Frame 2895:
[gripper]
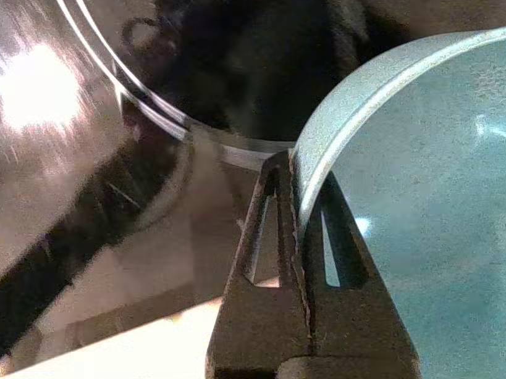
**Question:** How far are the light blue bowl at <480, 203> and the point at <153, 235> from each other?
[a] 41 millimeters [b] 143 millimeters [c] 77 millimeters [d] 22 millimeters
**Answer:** [b] 143 millimeters

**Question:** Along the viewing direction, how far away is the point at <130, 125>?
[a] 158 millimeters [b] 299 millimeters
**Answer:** [a] 158 millimeters

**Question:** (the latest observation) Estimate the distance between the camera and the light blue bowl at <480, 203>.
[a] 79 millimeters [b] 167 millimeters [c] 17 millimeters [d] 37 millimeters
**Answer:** [b] 167 millimeters

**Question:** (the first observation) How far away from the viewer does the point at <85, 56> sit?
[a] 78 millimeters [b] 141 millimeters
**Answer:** [b] 141 millimeters

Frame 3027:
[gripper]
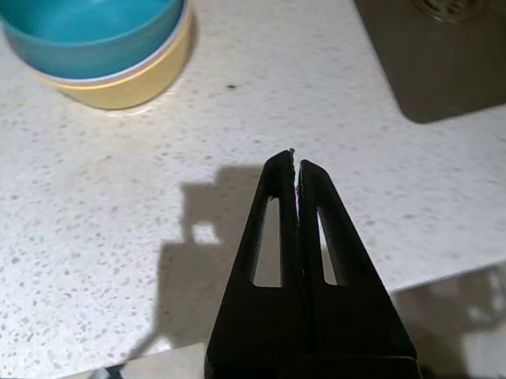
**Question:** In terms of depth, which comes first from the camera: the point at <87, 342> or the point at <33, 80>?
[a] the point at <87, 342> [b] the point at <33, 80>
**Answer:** [a] the point at <87, 342>

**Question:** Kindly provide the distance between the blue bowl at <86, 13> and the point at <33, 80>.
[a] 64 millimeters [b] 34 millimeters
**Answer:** [a] 64 millimeters

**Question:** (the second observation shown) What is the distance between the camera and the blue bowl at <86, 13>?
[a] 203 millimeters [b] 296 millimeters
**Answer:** [b] 296 millimeters

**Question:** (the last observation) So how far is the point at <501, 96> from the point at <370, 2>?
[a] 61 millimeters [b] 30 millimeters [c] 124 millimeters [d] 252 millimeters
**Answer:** [c] 124 millimeters

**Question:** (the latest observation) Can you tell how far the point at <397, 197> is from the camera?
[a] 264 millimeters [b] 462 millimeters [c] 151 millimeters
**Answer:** [a] 264 millimeters

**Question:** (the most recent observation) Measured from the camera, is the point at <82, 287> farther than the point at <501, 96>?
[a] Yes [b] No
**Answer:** [b] No

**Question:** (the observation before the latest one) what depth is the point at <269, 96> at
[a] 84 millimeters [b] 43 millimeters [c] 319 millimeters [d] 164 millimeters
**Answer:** [d] 164 millimeters

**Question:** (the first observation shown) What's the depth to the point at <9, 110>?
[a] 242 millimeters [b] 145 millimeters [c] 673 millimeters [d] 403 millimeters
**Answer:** [b] 145 millimeters

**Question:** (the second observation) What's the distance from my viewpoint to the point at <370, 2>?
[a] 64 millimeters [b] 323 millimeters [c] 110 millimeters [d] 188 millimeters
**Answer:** [b] 323 millimeters

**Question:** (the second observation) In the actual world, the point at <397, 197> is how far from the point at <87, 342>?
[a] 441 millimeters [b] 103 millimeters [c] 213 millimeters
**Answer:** [c] 213 millimeters

